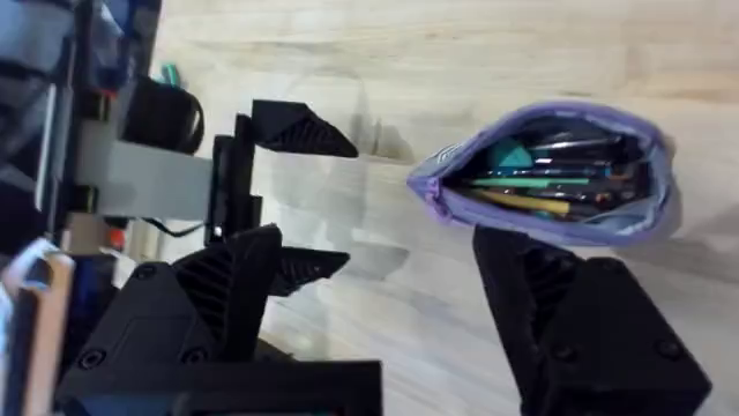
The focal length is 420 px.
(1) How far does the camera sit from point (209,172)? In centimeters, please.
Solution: About 37.2 cm.
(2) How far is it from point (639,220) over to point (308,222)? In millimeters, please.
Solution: Around 391 mm.
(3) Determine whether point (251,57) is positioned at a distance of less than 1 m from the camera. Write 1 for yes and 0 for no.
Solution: 1
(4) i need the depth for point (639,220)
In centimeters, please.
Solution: The depth is 29.0 cm.
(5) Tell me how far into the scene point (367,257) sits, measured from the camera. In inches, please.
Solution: Point (367,257) sits about 20.1 in away.
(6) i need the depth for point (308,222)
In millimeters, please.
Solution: About 571 mm.
